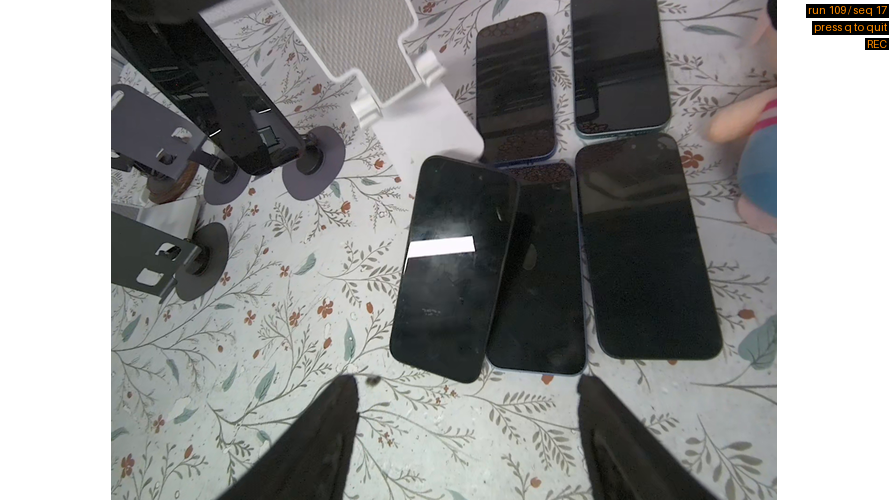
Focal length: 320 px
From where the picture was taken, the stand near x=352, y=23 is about 0.180 m away.
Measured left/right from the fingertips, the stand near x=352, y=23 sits 0.064 m left.
